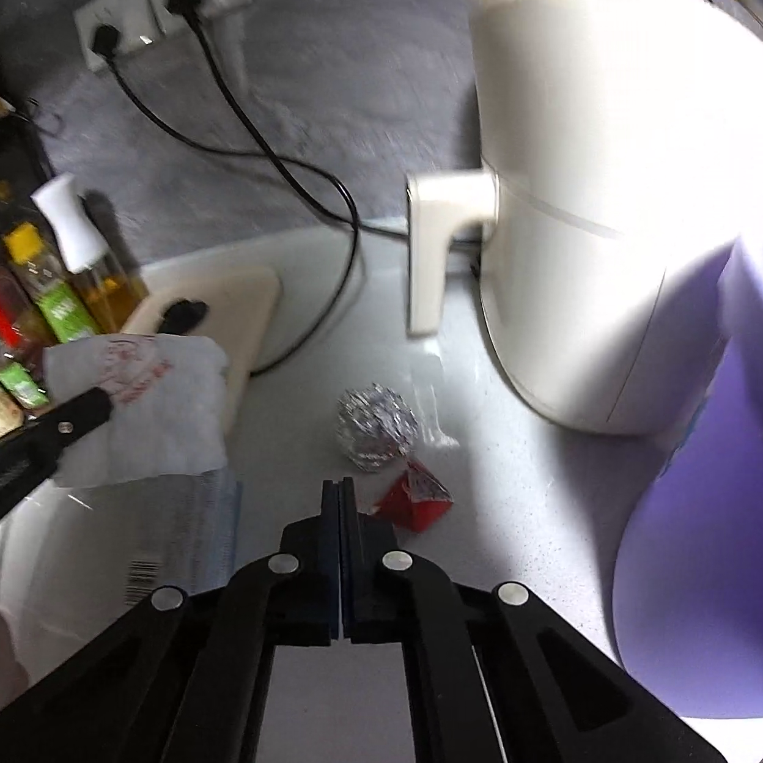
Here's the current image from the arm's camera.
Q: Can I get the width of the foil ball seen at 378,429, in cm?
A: approx. 4.6cm
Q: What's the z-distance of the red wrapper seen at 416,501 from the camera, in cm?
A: approx. 18.4cm
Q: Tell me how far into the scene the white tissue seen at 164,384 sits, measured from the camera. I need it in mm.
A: approx. 186mm
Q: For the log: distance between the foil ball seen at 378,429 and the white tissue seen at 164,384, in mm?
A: approx. 119mm
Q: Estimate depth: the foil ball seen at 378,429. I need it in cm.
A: approx. 20.5cm
